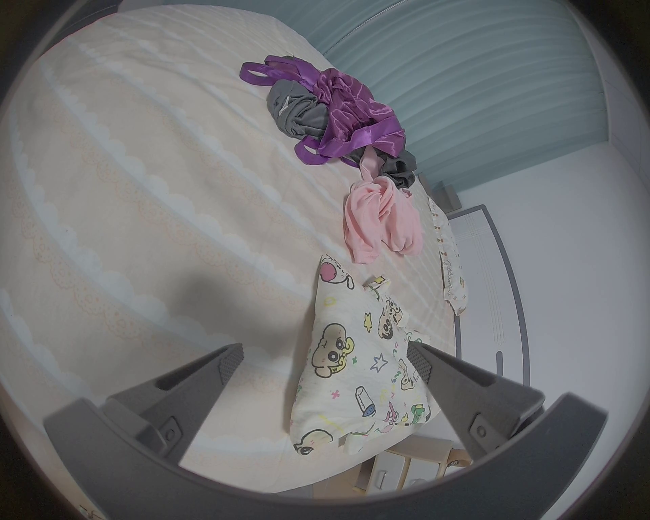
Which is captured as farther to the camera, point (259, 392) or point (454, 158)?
point (454, 158)

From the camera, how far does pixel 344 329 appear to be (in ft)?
0.498

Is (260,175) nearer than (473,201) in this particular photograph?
Yes

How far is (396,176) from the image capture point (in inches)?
14.19

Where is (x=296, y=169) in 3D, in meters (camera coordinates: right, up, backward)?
(-0.037, 0.125, -0.225)

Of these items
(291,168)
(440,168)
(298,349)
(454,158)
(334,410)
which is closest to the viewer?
(334,410)

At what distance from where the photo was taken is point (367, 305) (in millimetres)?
190

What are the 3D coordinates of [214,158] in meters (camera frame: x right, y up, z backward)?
(-0.108, 0.100, -0.142)

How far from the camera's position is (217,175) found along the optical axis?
141 mm

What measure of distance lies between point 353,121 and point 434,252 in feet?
2.577

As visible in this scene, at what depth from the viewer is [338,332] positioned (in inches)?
5.79

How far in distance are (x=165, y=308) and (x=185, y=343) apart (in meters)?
0.028

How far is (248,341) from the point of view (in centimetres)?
12.8

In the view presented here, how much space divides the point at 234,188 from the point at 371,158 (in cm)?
31.8

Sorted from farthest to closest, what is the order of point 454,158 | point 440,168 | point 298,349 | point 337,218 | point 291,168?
1. point 440,168
2. point 454,158
3. point 337,218
4. point 291,168
5. point 298,349

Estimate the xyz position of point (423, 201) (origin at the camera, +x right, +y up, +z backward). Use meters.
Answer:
(0.635, 0.371, -1.001)

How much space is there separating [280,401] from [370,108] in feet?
1.391

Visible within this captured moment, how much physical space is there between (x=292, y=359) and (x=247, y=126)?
272mm

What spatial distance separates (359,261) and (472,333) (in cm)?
116.8

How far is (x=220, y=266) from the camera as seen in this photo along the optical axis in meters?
0.129

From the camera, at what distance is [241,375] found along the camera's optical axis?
11.5 centimetres

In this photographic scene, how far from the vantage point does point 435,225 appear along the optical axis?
3.280 ft

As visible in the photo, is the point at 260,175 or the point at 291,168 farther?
the point at 291,168
